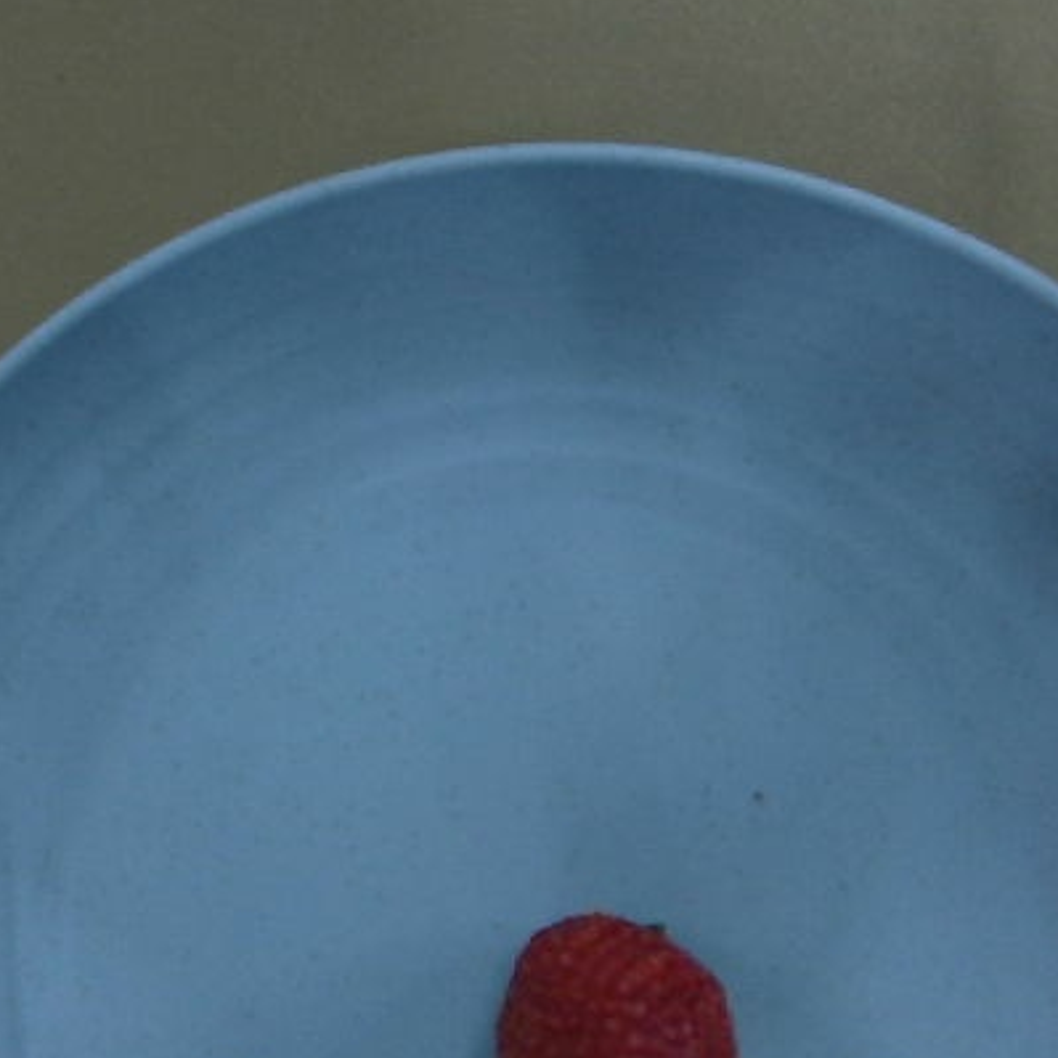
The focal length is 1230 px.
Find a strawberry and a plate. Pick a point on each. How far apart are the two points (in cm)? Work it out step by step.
Strawberry: at (619, 1006), depth ≈ 17.0 cm
Plate: at (473, 555), depth ≈ 18.2 cm
Offset in the image plane ≈ 6.5 cm
Depth offset = 18.2 − 17.0 = 1.2 cm
Total distance = √(offset in the image plane² + depth offset²) = √(6.5² + 1.2²) = 6.6 cm
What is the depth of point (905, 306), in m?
0.165
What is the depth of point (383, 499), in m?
0.184
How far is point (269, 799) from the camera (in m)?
0.182
